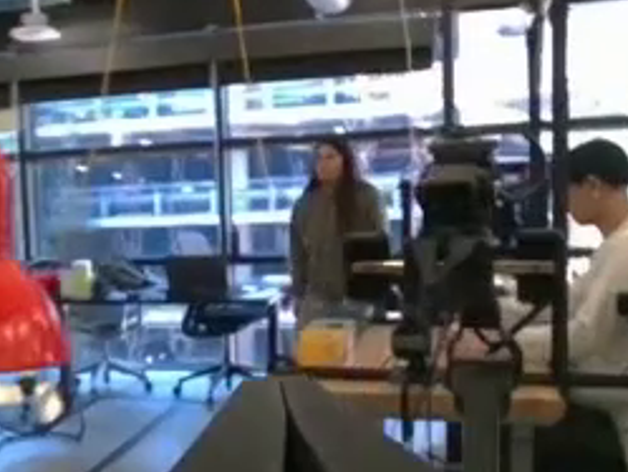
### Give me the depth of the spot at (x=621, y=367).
234.1 centimeters from the camera.

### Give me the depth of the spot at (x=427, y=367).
228.0 centimeters from the camera.

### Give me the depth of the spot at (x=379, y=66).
552.9 centimeters from the camera.

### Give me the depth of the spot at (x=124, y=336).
533.4 centimeters from the camera.

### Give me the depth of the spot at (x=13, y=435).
456.1 centimeters from the camera.

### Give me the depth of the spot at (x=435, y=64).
548.5 centimeters from the camera.

